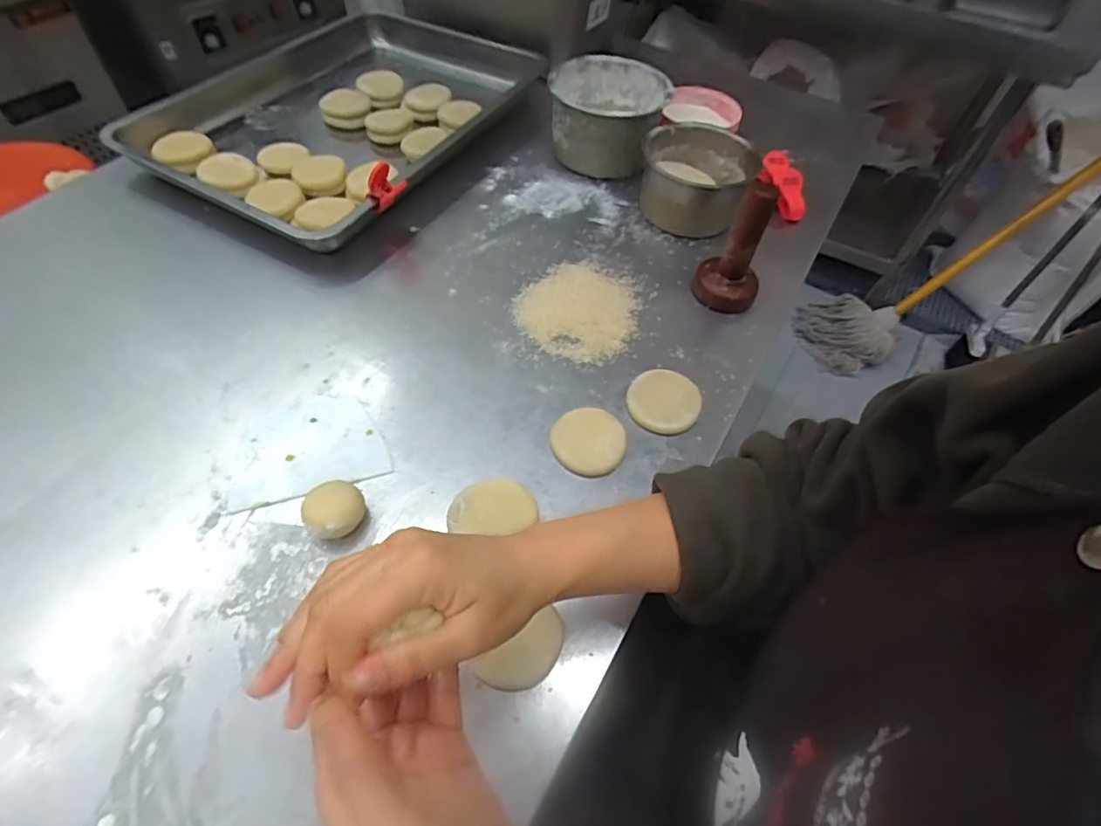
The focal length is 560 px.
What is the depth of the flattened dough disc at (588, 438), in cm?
47.8
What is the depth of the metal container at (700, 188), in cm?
66.1
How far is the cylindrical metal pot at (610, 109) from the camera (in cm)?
72.1
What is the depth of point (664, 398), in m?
0.51
